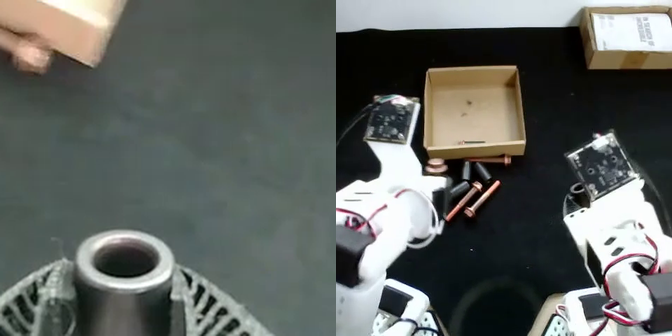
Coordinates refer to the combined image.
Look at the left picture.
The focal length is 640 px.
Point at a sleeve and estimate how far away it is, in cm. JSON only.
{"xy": [120, 320], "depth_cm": 12.1}
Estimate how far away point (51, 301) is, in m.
0.120
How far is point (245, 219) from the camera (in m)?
0.349
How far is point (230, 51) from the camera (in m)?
0.382
